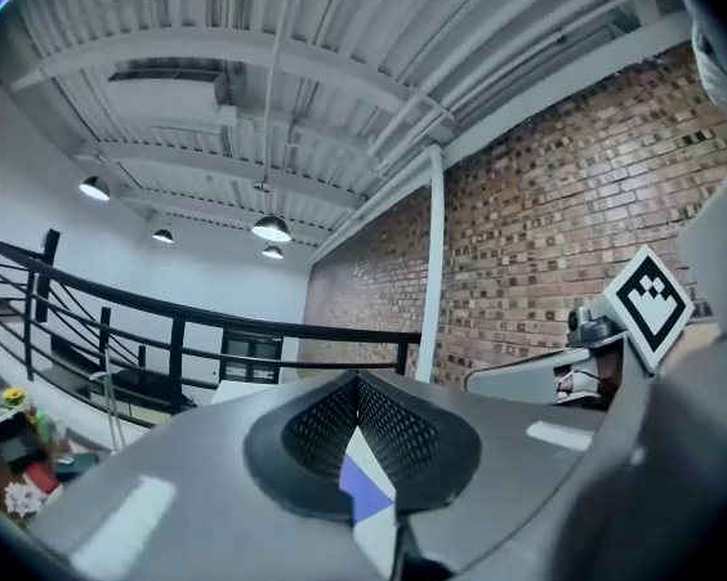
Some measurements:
(1) So how much further back is the spot at <366, 166> than the spot at <531, 311>, then?
Solution: 1.36 m farther.
(2) Which is nearer to us in this shot, the spot at <277, 305> or the spot at <275, 238>?
Solution: The spot at <275, 238> is in front.
(3) Camera distance of the spot at <531, 229>?
Solution: Approximately 0.82 m.
(4) Depth order question: does the spot at <424, 169> come after the spot at <196, 285> going away from the camera? (yes/no)
Solution: no
(5) Estimate, in the real 3D scene, the distance from the spot at <531, 311> to the spot at <277, 305>.
Solution: Straight line: 5.69 m.
